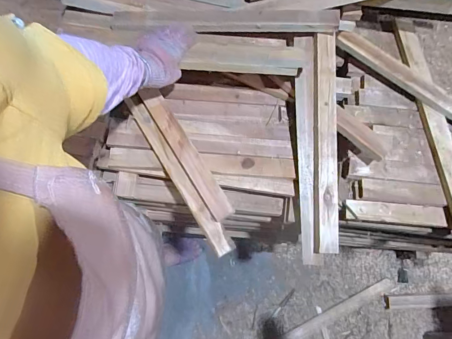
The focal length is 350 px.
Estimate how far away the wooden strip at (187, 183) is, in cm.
72.8
